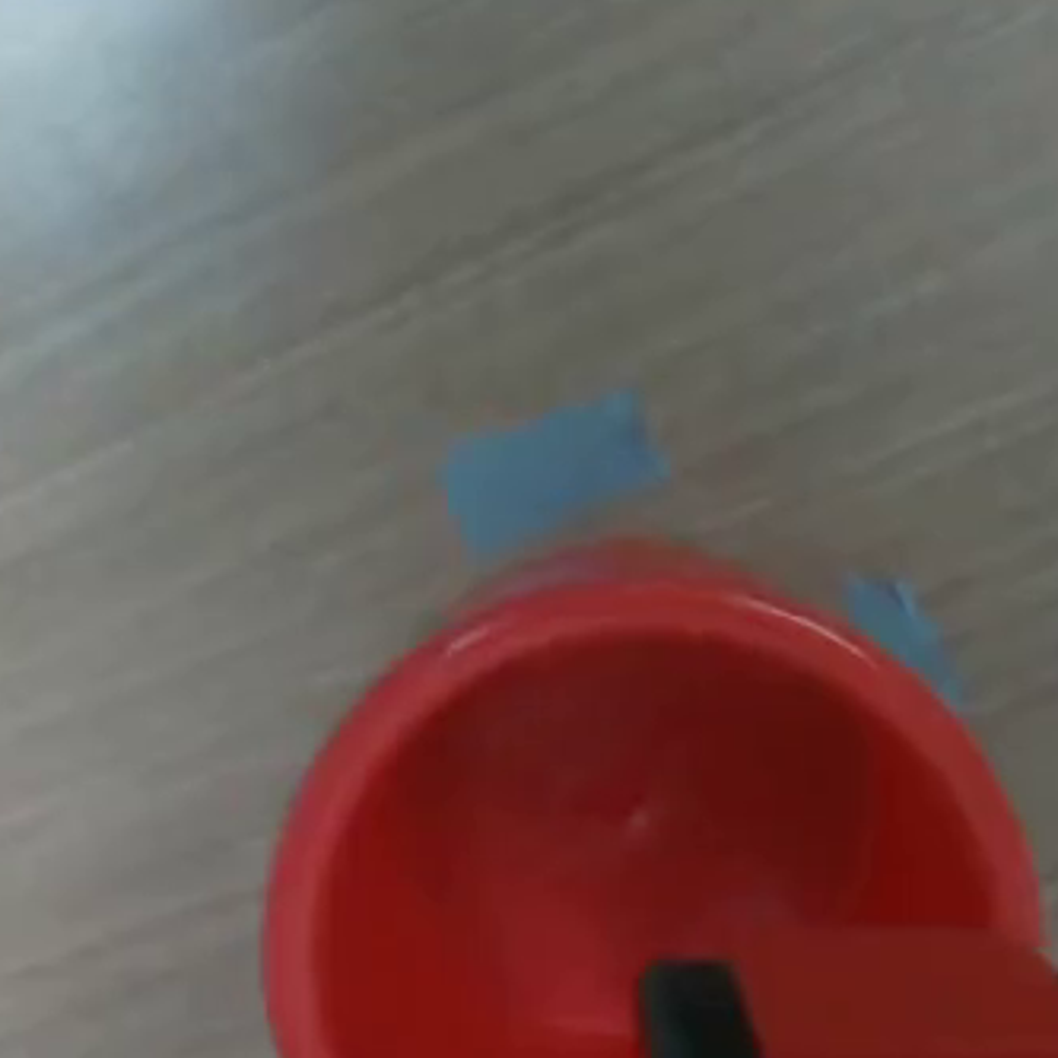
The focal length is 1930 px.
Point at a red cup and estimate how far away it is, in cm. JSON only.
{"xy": [643, 760], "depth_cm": 30.5}
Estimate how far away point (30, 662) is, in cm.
31.2
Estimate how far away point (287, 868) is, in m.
0.236
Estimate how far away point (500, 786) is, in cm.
30.5
